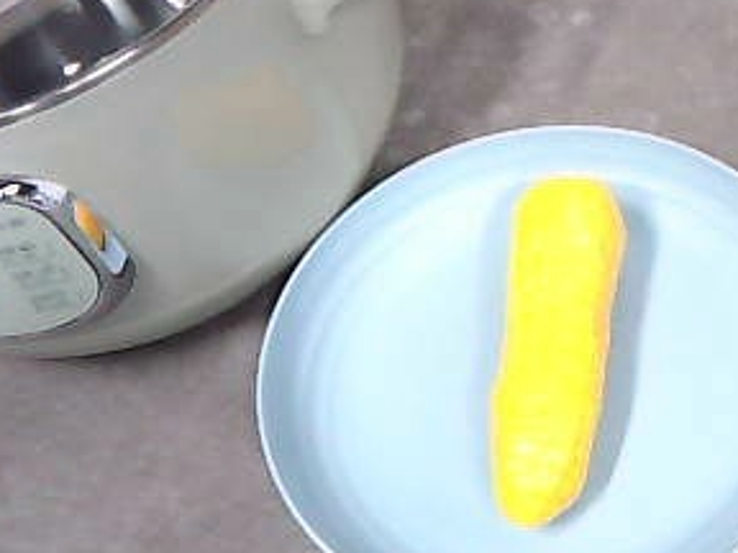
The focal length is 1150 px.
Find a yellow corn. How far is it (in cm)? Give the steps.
Position in the image: (565, 226)
Edges: (504, 345), (606, 357)
Size in the image = sqrt((606 - 504)^2 + (357 - 345)^2) = 103 px
Physical size ≈ 3.4 cm
Distance from the camera = focal length * physical size / size in the image = 1150 * 3.4 / 103 = 38.0 cm
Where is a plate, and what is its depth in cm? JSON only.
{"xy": [383, 331], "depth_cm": 42.9}
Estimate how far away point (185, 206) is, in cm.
38.1
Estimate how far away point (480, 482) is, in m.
0.393
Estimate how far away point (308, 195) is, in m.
0.417
